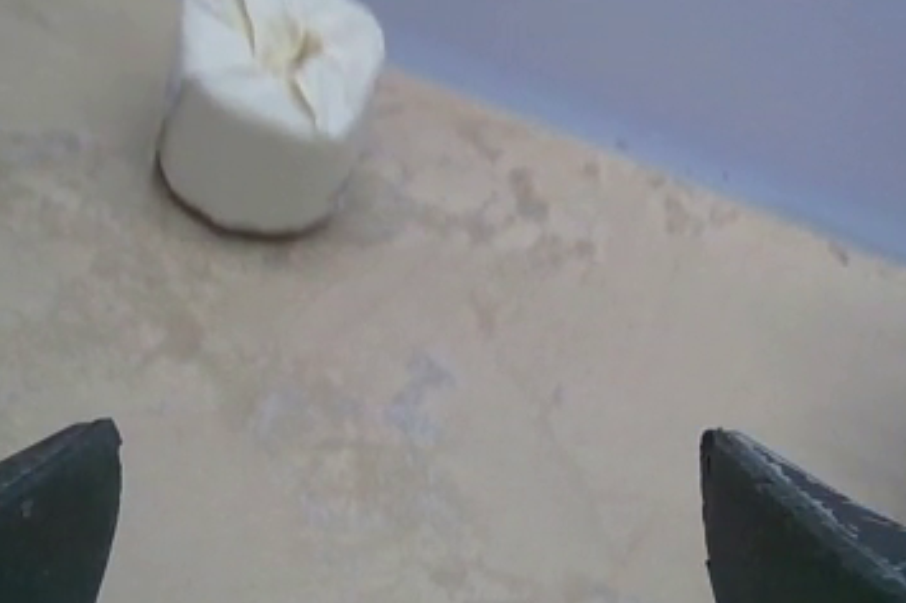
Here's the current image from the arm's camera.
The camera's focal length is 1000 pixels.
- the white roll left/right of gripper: left
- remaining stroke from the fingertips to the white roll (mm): 366
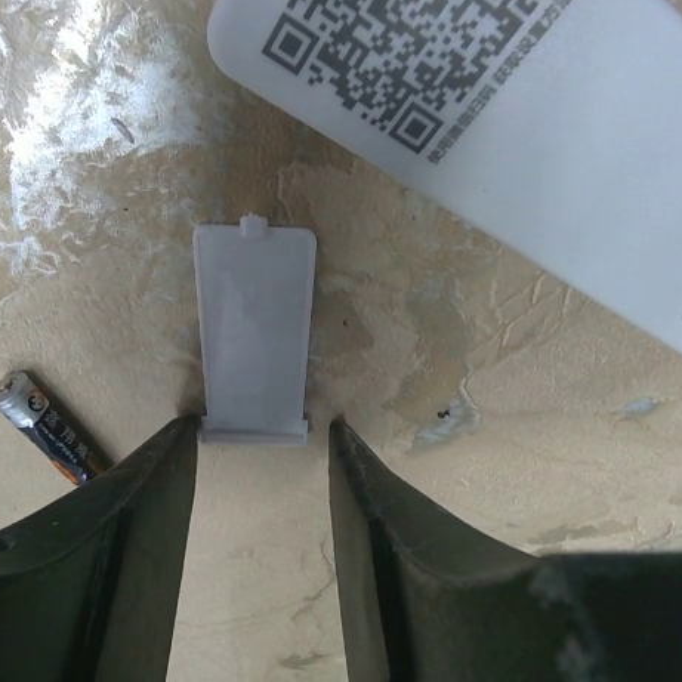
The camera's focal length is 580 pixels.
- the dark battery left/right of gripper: left
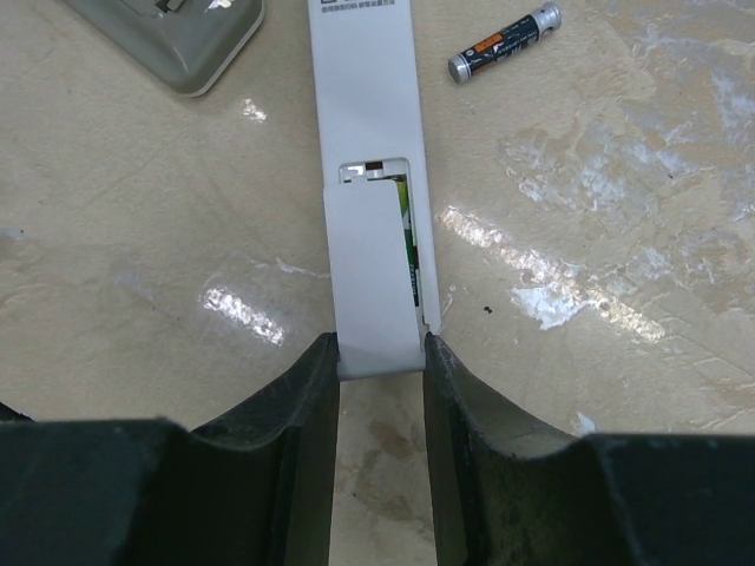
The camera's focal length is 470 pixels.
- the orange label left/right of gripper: right
